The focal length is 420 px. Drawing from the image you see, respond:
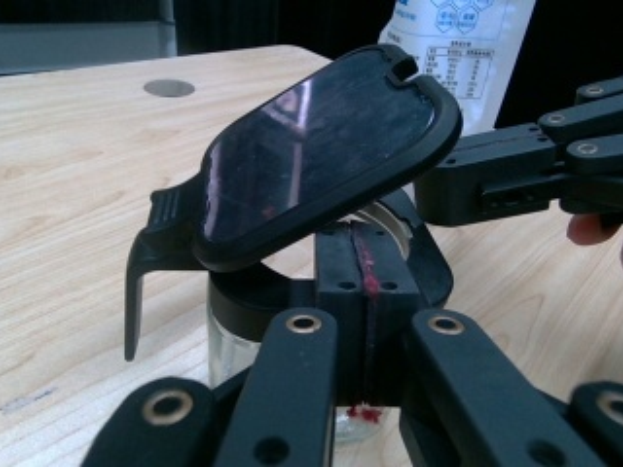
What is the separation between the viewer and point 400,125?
10.5cm

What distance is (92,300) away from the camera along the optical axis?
202 mm

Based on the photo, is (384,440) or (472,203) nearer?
(472,203)

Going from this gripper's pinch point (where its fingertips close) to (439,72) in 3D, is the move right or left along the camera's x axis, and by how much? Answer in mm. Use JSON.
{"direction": "right", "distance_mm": 60}

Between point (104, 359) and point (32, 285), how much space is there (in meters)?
0.06

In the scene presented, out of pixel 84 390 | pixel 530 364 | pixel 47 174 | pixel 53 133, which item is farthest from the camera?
pixel 53 133

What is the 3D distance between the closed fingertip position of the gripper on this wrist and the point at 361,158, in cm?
2.7

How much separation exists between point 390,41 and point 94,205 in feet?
0.65

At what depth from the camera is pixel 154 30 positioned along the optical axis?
151.1 centimetres

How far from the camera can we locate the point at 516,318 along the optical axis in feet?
0.78

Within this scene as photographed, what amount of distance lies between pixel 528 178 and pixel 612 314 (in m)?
0.18

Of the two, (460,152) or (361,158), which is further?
(460,152)

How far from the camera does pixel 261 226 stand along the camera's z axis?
0.343ft

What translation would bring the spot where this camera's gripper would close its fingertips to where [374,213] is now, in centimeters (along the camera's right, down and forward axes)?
(1.2, -1.4, 3.2)

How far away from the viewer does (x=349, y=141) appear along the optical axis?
0.357ft

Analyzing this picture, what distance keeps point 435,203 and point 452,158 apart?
14 mm

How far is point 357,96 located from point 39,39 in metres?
1.59

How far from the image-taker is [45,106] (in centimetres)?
35.2

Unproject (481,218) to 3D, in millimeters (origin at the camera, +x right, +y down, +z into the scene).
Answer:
(53, -5, 131)

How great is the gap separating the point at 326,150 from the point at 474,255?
19.8cm

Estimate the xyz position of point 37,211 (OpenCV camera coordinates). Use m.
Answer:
(-0.162, -0.013, 0.246)

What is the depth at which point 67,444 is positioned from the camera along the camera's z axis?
15.0 cm

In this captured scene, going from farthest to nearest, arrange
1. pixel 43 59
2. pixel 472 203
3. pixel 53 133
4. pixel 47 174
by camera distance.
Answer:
pixel 43 59 > pixel 53 133 > pixel 47 174 > pixel 472 203

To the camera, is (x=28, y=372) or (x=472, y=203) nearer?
(x=472, y=203)

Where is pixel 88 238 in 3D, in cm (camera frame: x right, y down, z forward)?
(-12.6, 0.3, 23.5)

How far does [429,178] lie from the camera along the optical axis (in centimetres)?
12.7

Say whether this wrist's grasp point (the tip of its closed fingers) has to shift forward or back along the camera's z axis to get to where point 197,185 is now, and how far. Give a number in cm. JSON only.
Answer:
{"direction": "forward", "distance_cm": 3.0}
